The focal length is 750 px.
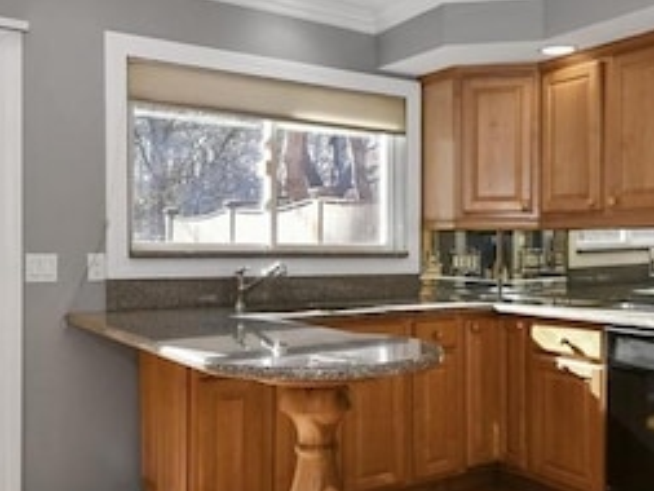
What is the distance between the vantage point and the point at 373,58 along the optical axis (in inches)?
156

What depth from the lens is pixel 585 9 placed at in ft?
10.2

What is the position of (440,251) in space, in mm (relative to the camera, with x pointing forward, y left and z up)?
(4162, -649, -35)

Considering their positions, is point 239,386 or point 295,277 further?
point 295,277

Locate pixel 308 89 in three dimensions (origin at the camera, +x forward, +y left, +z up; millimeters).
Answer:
(3768, 74, 779)

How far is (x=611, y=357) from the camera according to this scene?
300 cm

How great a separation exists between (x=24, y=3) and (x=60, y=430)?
1.71 metres

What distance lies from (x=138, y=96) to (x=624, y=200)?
2204 millimetres

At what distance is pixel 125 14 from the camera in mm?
3319

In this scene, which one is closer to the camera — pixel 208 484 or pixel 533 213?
pixel 208 484

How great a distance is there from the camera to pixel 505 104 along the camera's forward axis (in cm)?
380

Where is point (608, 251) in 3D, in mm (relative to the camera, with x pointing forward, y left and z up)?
(3741, -1459, -33)

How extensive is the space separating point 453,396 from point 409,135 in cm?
144

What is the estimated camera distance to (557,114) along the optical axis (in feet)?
12.0

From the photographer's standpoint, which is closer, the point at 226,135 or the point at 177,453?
the point at 177,453

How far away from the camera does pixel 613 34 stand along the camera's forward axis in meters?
3.23

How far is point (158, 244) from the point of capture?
11.4ft

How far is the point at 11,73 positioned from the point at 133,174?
2.00 ft

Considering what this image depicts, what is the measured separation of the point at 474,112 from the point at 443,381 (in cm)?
141

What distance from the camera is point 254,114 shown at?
3618 mm

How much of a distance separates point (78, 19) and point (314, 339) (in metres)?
1.79
